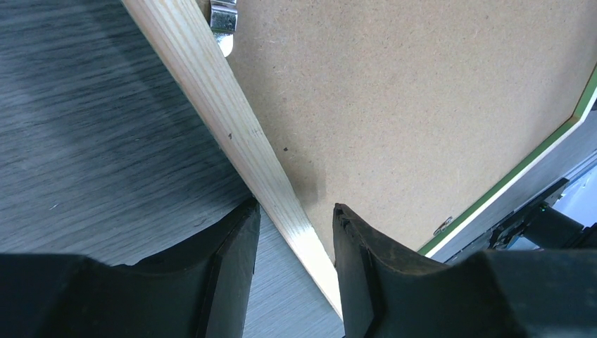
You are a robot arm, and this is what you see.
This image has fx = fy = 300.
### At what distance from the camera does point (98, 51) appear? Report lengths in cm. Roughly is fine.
9 centimetres

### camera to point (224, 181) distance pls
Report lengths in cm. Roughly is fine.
13 centimetres

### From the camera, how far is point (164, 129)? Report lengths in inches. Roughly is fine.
4 inches

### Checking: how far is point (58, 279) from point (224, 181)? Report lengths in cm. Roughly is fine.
10 centimetres

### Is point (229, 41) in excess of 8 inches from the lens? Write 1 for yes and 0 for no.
0

